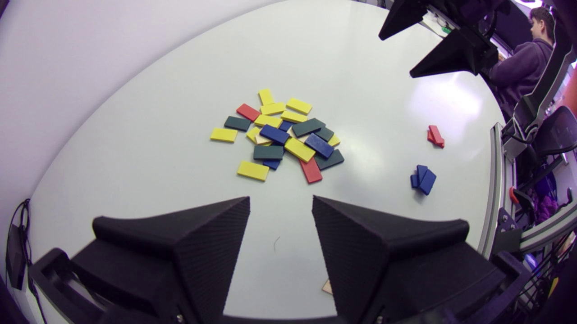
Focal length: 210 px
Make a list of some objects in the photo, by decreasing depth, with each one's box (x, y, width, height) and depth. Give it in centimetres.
yellow block: [258, 88, 17, 17], 36.9 cm
yellow block: [286, 98, 26, 17], 35.3 cm
yellow block: [261, 102, 25, 13], 35.0 cm
red block: [236, 104, 25, 18], 34.9 cm
yellow block: [280, 111, 27, 12], 33.4 cm
yellow block: [254, 114, 29, 14], 33.2 cm
dark green block: [224, 116, 27, 16], 33.2 cm
yellow block: [210, 128, 28, 15], 32.2 cm
dark blue block: [260, 124, 29, 20], 31.0 cm
yellow block: [284, 138, 31, 24], 30.1 cm
dark blue block: [305, 133, 29, 26], 30.1 cm
dark green block: [253, 145, 31, 15], 29.6 cm
dark blue block: [262, 160, 18, 10], 29.2 cm
yellow block: [237, 161, 32, 20], 28.9 cm
red block: [299, 158, 23, 26], 28.4 cm
dark blue block: [419, 170, 17, 25], 25.2 cm

